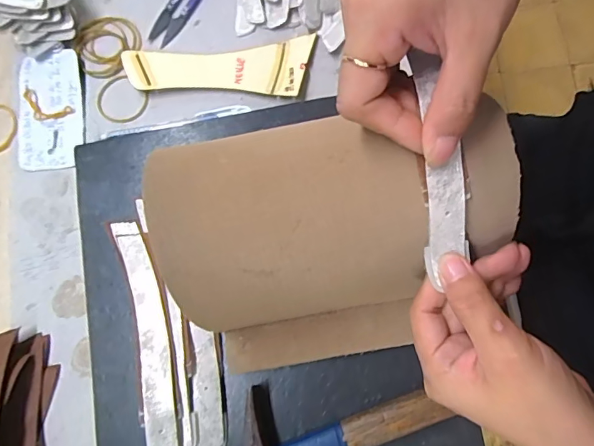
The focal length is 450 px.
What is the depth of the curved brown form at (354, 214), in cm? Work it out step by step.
Edges: (151, 248), (521, 180)
Physical span: about 19.7 cm
Span in pixels = sqrt((521 - 151)^2 + (248 - 180)^2) = 376 px
Distance from the camera = focal length * physical span / span in pixels = 450 * 19.7 / 376 = 23.6 cm
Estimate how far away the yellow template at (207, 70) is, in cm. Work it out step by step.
Edges: (126, 76), (310, 60)
Physical span: about 15.8 cm
Span in pixels = sqrt((310 - 126)^2 + (76 - 60)^2) = 185 px
Distance from the camera = focal length * physical span / span in pixels = 450 * 15.8 / 185 = 38.4 cm
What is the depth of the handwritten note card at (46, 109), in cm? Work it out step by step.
Edges: (54, 50), (54, 170)
Physical span: about 10.1 cm
Span in pixels = 170 - 50 = 120 px
Distance from the camera = focal length * physical span / span in pixels = 450 * 10.1 / 120 = 37.9 cm
